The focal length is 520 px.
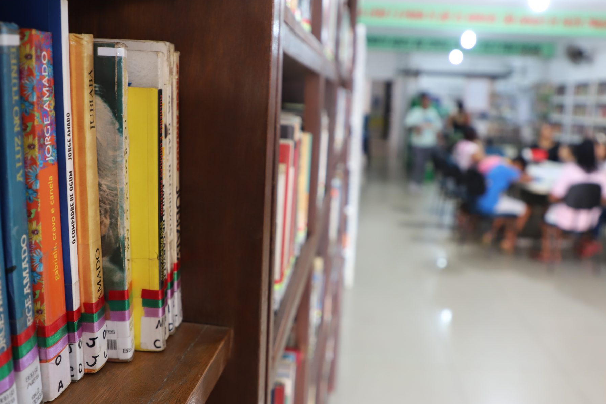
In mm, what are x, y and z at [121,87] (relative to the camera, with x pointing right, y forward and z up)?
(-168, 488, 106)

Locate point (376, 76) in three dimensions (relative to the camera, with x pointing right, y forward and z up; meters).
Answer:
(2.03, 14.19, 3.46)

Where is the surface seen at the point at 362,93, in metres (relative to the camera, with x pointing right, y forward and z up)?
(0.52, 4.48, 0.95)

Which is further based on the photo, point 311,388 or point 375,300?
point 375,300

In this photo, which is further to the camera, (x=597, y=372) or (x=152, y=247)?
(x=597, y=372)

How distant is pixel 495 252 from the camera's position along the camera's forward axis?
548 centimetres

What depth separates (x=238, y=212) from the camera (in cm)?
57

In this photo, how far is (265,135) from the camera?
543 mm

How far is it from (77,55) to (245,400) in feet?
1.34

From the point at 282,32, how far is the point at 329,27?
857mm

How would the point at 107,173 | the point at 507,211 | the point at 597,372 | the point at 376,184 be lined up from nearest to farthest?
1. the point at 107,173
2. the point at 597,372
3. the point at 507,211
4. the point at 376,184

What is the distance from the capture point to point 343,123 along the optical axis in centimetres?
255

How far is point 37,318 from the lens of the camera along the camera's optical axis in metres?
0.45

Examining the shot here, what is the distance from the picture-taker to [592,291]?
14.3 feet

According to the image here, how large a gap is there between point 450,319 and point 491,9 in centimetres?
623

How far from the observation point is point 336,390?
277 cm

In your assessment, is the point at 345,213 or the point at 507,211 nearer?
the point at 345,213

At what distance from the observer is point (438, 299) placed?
408cm

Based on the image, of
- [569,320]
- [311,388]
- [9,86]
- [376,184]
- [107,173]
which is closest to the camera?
[9,86]

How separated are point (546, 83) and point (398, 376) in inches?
458

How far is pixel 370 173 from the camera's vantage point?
38.7ft

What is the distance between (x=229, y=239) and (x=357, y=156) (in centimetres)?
423

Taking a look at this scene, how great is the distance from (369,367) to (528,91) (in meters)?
12.0
